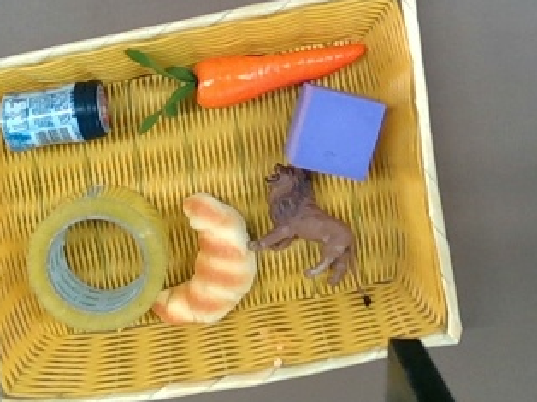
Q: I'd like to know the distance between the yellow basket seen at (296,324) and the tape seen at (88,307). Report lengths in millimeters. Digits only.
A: 174
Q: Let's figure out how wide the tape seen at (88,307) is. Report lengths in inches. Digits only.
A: 4.3
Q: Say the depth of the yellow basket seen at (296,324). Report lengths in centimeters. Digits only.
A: 55.8
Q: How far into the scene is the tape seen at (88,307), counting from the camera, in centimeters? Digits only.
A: 53.8
